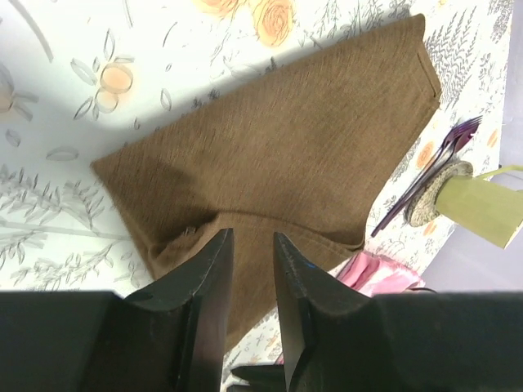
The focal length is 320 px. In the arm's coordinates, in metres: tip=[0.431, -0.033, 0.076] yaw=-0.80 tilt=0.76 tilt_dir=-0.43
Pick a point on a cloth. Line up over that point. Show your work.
Cloth: pixel (257, 163)
Spot straight below the gripper: (200, 196)
Gap right in the image: about 0.043 m
Gap up in the image: about 0.003 m
Image right, in the arm's axes = (cos(yaw), sin(yaw)) = (cos(-0.80), sin(-0.80)) = (0.697, -0.717)
Image up, in the arm's axes = (-sin(yaw), cos(yaw)) = (0.717, 0.697)
Move = gap right * image right + gap up * image up = 0.043 * (0.697, -0.717) + 0.003 * (0.717, 0.697) = (0.032, -0.029) m
Target = tip + move = (0.431, -0.033) + (0.032, -0.029) = (0.463, -0.062) m
Distance to move = sqrt(0.032^2 + (-0.029)^2) = 0.043 m
Lined up before the move (within 0.02 m)? 0.043 >= 0.02, so no
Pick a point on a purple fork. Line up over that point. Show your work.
Purple fork: pixel (460, 135)
Spot straight below the gripper: (200, 196)
Gap right in the image: about 0.414 m
Gap up in the image: about -0.086 m (as if seen from straight overhead; perspective puts the point's pixel above the landing spot)
Image right, in the arm's axes = (cos(yaw), sin(yaw)) = (cos(-0.80), sin(-0.80)) = (0.697, -0.717)
Image up, in the arm's axes = (-sin(yaw), cos(yaw)) = (0.717, 0.697)
Move = gap right * image right + gap up * image up = 0.414 * (0.697, -0.717) + (-0.086) * (0.717, 0.697) = (0.227, -0.357) m
Target = tip + move = (0.431, -0.033) + (0.227, -0.357) = (0.658, -0.390) m
Distance to move = sqrt(0.227^2 + (-0.357)^2) = 0.423 m
Lined up before the move (within 0.02 m)? 0.423 >= 0.02, so no
